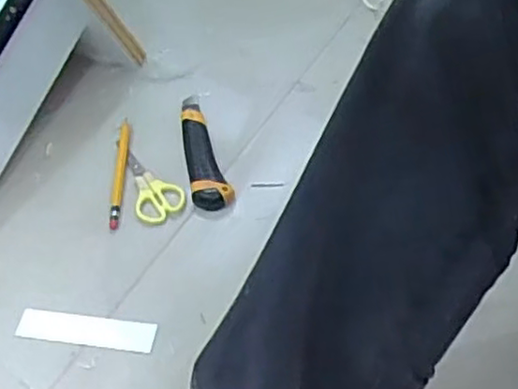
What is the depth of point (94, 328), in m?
0.59
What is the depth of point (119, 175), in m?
0.71
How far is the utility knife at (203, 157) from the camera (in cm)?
71.1
